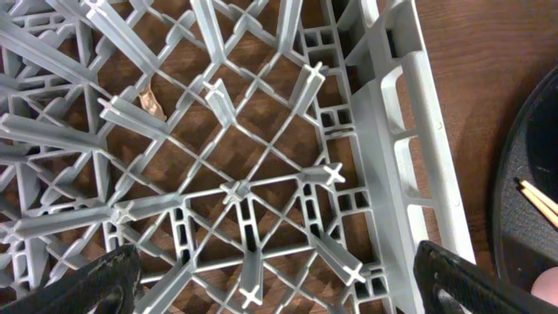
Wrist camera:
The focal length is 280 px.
The lateral shift required before the jaws line up with the small brown scrap near (153, 104) is 4 inches to the left.
In the pointing direction, the distance still to close between the jaws and the small brown scrap near (153, 104) is 6 inches.
